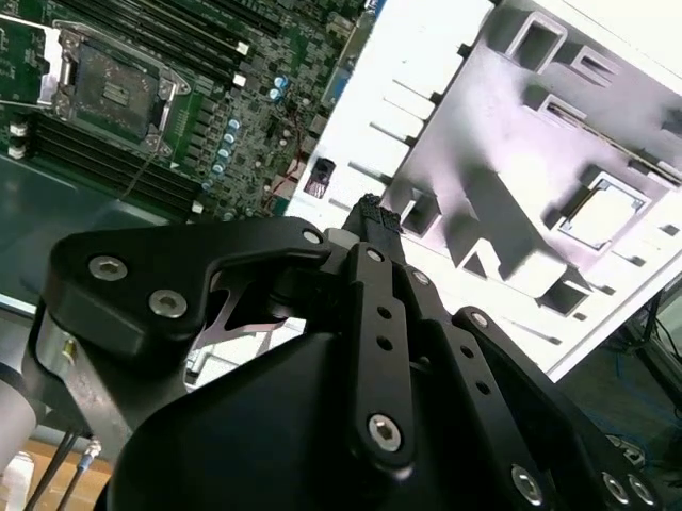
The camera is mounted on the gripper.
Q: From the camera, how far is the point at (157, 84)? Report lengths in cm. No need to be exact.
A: 32
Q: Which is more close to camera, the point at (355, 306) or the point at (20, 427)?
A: point at (355, 306)
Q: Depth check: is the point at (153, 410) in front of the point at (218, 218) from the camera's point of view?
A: Yes
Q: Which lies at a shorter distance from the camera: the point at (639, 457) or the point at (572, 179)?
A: point at (572, 179)
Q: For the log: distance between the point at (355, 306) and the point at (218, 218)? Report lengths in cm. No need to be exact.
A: 31
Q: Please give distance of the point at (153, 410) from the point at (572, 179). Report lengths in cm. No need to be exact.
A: 39
